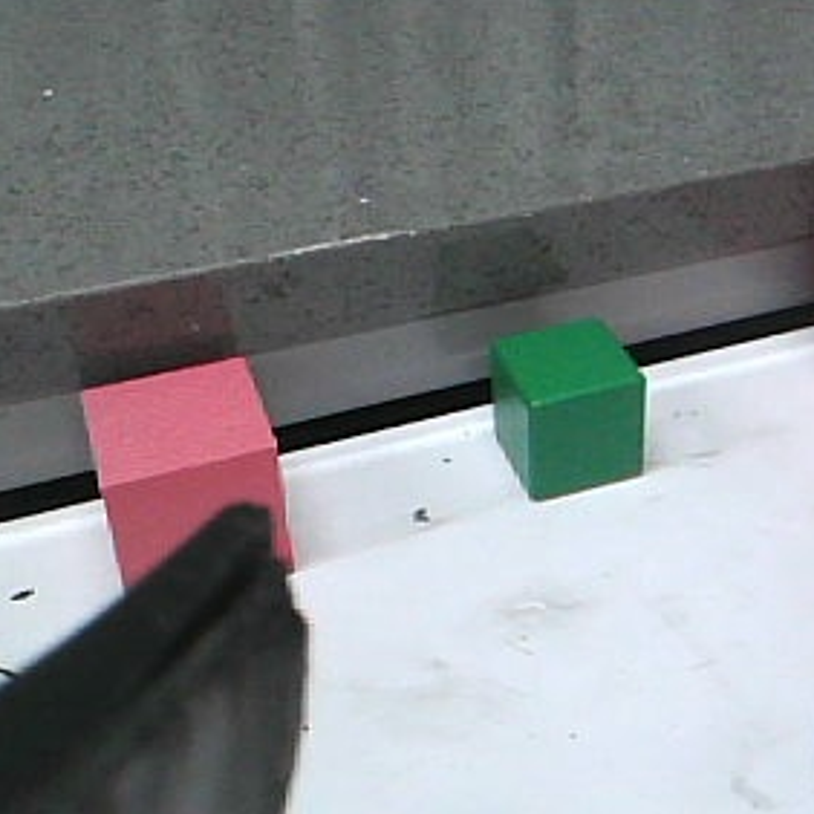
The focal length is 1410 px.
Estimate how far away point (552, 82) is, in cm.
67.7
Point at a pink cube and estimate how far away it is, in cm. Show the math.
Location: (183, 448)
Edges: (103, 491), (276, 456)
Size in the image = sqrt((276 - 103)^2 + (491 - 456)^2) = 177 px
True size ≈ 5.7 cm
Depth = focal length * true size / size in the image = 1410 * 5.7 / 177 = 45.4 cm
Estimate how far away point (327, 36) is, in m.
0.72
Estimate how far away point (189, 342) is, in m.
0.54
